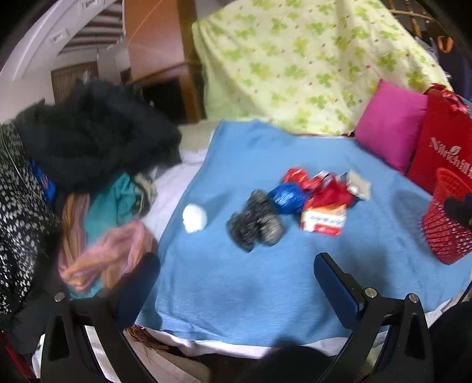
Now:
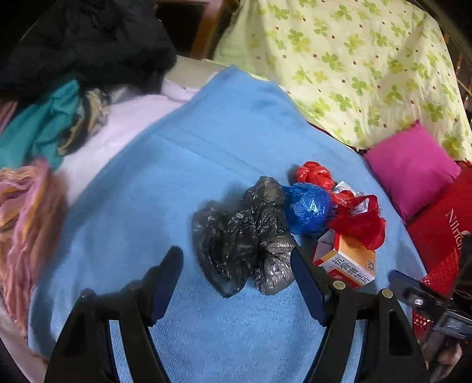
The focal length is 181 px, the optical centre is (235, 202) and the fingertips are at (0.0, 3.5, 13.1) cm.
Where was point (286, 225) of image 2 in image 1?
[274, 209]
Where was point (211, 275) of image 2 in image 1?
[240, 244]
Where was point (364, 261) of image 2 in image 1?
[333, 212]
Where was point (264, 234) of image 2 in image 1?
[260, 217]
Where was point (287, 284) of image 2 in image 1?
[279, 237]
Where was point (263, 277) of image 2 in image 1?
[264, 235]
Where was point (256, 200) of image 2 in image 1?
[251, 203]
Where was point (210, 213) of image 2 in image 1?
[234, 218]
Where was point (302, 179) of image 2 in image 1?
[286, 181]
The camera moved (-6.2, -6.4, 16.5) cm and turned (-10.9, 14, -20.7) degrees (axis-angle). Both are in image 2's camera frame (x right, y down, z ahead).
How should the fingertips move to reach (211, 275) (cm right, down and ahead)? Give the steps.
Same point in image 1: (240, 244)
Lens distortion: small
Corrected for the turn = (240, 244) rotated by (10.9, -14, 20.7) degrees = (187, 201)
Parallax in y = 201 - 275 = -74 px
Pixels from centre = 201 - 202 = -1 px
Depth = (focal length · move down - pixels from centre · move ahead) / parallax = (181 · (-6.4) - (-1) · 16.5) / (-74) = (-1158.4 - (-16.5)) / (-74) = -1141.9 / (-74) = 15.4 cm
Right of the camera ≈ -2.2 cm
Down from the camera ≈ 6.6 cm
Offset = (right, down, depth) - fingertips = (-2.2, 6.6, 15.4) - (0.0, 3.5, 13.1) = (-2.2, 3.1, 2.3) cm
Is that point where the fingertips would close? no
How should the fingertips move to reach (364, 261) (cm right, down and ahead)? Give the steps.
Same point in image 1: (333, 212)
Lens distortion: too large to triangulate
Depth ≈ 17.2 cm
Right of the camera ≈ 15.8 cm
Down from the camera ≈ 7.2 cm
Offset = (right, down, depth) - fingertips = (15.8, 7.2, 17.2) - (0.0, 3.5, 13.1) = (15.8, 3.7, 4.1) cm
Is that point where the fingertips would close? no
